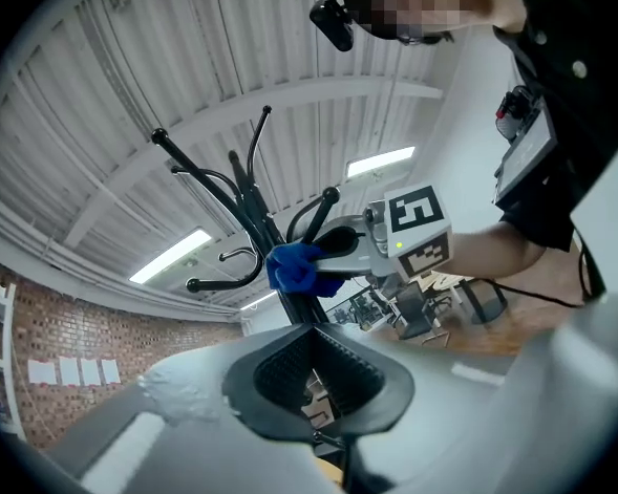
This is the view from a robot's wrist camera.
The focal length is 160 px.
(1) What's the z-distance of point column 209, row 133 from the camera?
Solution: It's roughly 1015 millimetres from the lens.
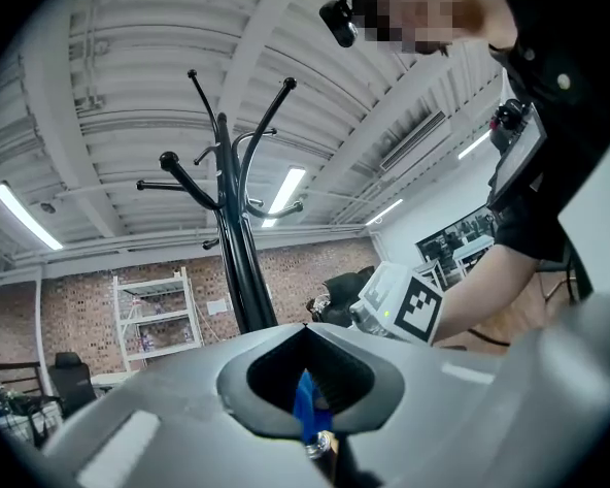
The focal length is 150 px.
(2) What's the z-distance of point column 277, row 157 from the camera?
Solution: It's roughly 2026 millimetres from the lens.
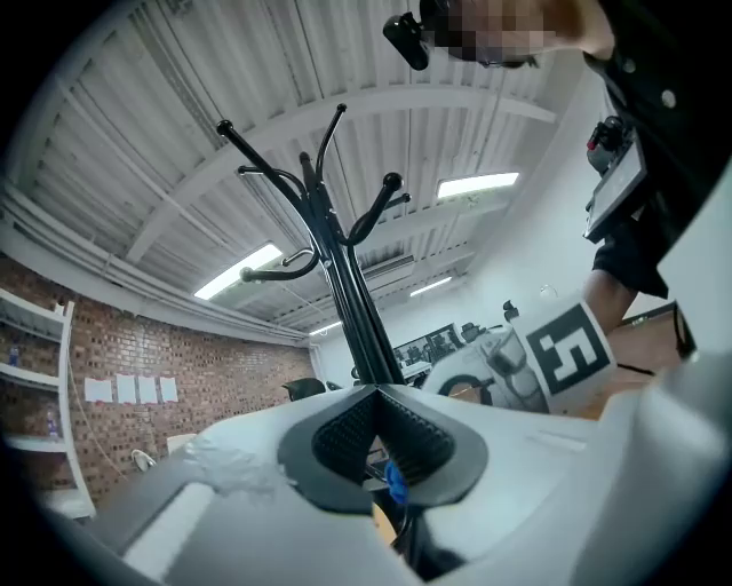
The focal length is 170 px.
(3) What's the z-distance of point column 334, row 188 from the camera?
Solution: It's roughly 1759 millimetres from the lens.
